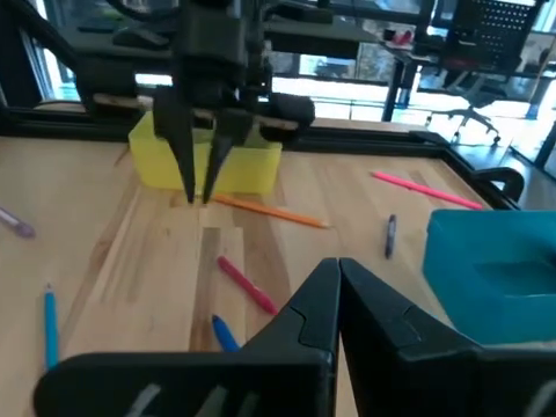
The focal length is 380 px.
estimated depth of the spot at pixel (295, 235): 427 mm
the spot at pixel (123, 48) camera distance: 858 mm
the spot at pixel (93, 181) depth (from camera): 489 mm
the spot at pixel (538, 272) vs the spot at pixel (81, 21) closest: the spot at pixel (538, 272)
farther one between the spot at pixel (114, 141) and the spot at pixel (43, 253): the spot at pixel (114, 141)
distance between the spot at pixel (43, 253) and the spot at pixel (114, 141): 265 mm
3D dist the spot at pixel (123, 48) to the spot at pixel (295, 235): 684 mm
